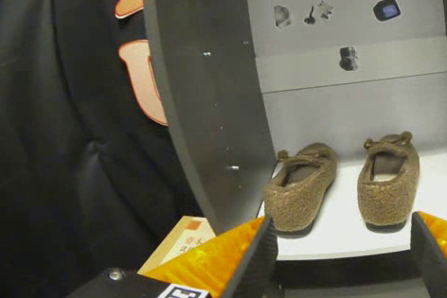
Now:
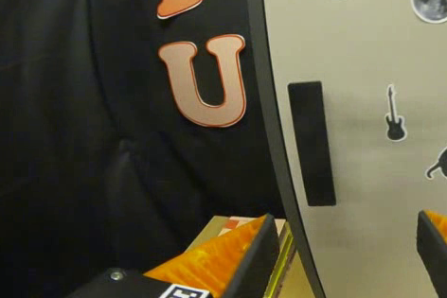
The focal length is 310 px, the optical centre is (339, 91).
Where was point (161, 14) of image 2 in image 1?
[119, 14]
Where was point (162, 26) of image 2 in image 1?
[120, 25]
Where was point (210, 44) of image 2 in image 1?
hidden
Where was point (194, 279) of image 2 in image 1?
on the gripper
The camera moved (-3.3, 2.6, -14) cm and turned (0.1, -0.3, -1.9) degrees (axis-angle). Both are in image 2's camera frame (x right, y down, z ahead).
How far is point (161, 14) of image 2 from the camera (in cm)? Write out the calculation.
In image 1: (119, 14)
Lens distortion: too large to triangulate
Estimated depth ≈ 75.1 cm
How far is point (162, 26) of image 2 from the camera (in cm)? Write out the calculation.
In image 1: (120, 25)
Lens distortion: too large to triangulate
Estimated depth ≈ 75.8 cm
